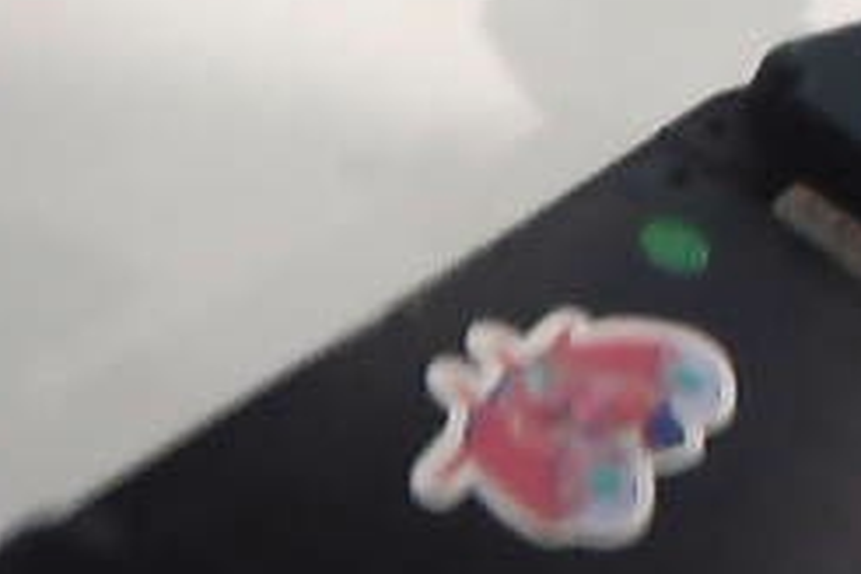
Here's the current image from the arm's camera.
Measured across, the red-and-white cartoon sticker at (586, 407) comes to 0.035 m.
